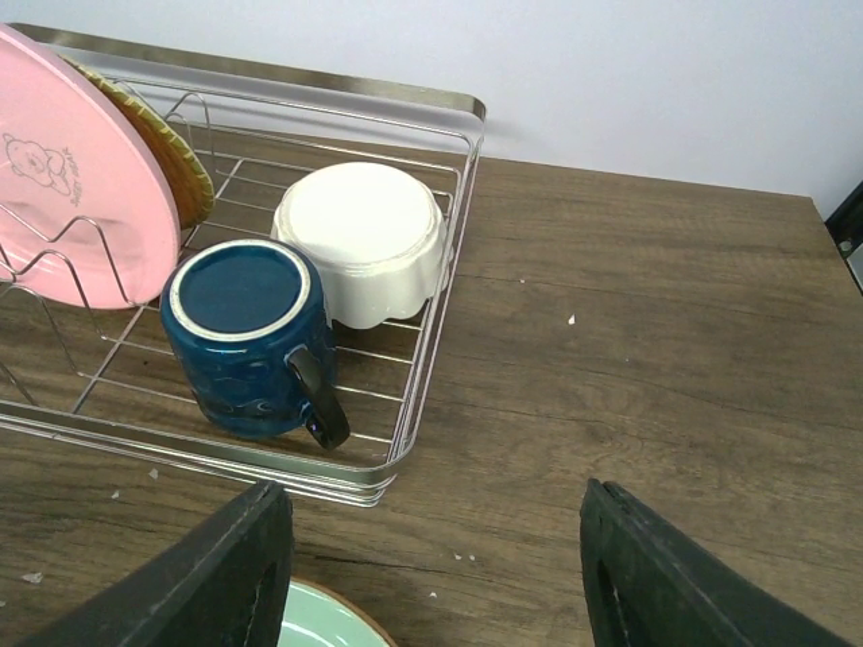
**Distance check: which is farther from the gripper's fingertips, the pink plate seen at [76, 161] or the mug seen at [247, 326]?**
The pink plate.

**Camera directions only: what left/right, up/down and forward/back move takes the dish rack seen at [95, 378] to the mug seen at [247, 326]?**
Right 5.5 inches, up 1.4 inches and back 3.9 inches.

